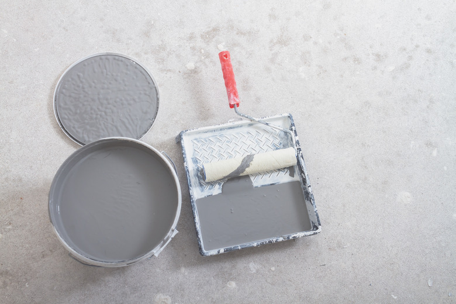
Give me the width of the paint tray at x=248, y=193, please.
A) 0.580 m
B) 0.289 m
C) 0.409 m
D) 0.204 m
B

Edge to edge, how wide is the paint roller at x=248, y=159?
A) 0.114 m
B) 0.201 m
B

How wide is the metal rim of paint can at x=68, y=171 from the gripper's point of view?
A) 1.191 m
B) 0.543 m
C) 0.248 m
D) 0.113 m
C

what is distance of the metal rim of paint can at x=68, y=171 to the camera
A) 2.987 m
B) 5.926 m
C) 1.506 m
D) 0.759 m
D

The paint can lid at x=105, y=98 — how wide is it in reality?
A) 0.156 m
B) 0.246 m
B

